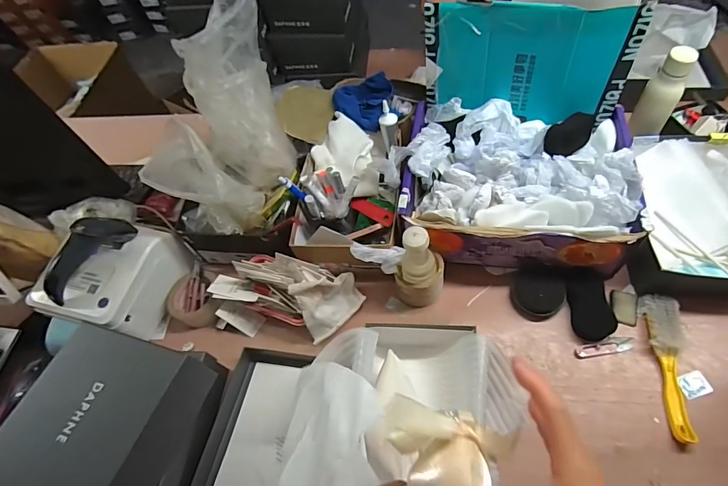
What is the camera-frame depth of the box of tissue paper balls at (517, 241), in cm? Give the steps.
Edge pixels: (397, 209), (631, 143)
True size parallel to the image plane ≈ 45.6 cm
Size in pixels = sqrt((631 - 397)^2 + (209 - 143)^2) = 243 px
Focal length ≈ 400 px
Distance from the camera = focal length * true size / size in pixels = 400 * 45.6 / 243 = 75.1 cm
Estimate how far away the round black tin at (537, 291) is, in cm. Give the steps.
Edge pixels: (509, 294), (566, 294)
True size parallel to the image plane ≈ 10.2 cm
Size in pixels = 566 - 509 = 57 px
Distance from the camera = focal length * true size / size in pixels = 400 * 10.2 / 57 = 71.6 cm
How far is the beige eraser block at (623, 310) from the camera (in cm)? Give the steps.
Edge pixels: (623, 290), (623, 325)
True size parallel to the image plane ≈ 6.0 cm
Size in pixels = 325 - 290 = 35 px
Distance from the camera = focal length * true size / size in pixels = 400 * 6.0 / 35 = 68.6 cm
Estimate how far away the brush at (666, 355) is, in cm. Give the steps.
Edge pixels: (657, 295), (679, 443)
True size parallel to the image plane ≈ 23.9 cm
Size in pixels = sqrt((679 - 657)^2 + (443 - 295)^2) = 150 px
Distance from the camera = focal length * true size / size in pixels = 400 * 23.9 / 150 = 63.7 cm
